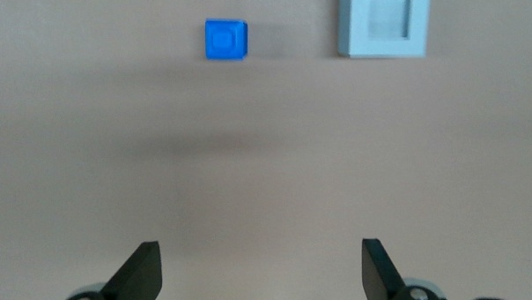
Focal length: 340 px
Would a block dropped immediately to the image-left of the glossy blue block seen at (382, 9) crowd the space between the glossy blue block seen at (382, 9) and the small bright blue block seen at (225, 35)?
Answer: Yes
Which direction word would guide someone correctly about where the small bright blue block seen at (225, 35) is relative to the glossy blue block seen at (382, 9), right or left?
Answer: Left
